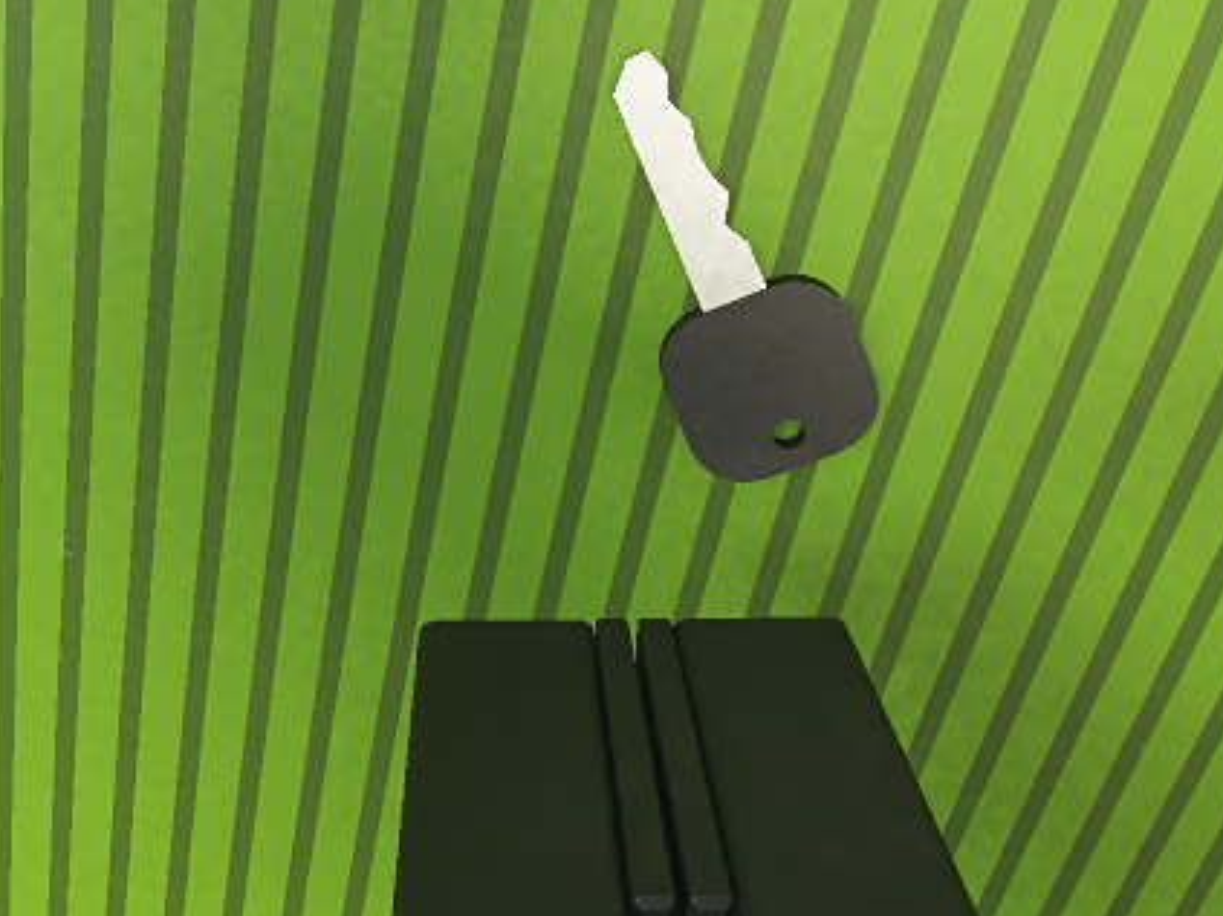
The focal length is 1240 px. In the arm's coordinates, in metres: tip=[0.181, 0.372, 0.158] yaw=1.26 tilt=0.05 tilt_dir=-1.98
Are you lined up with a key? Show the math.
Key: at (741, 319)
Spot straight below the gripper: (604, 340)
Error right in the image: about 0.016 m
Error up in the image: about 0.004 m
Image right, in the arm's axes = (cos(yaw), sin(yaw)) = (cos(1.26), sin(1.26)) = (0.306, 0.952)
Image up, in the arm's axes = (-sin(yaw), cos(yaw)) = (-0.952, 0.306)
Move = error right * image right + error up * image up = 0.016 * (0.306, 0.952) + 0.004 * (-0.952, 0.306) = (0.001, 0.016) m
New position = tip + move = (0.181, 0.372) + (0.001, 0.016) = (0.182, 0.388) m
Length of the move = sqrt(0.001^2 + 0.016^2) = 0.016 m
Lined up (within 0.02 m)? 0.016 < 0.02, so yes
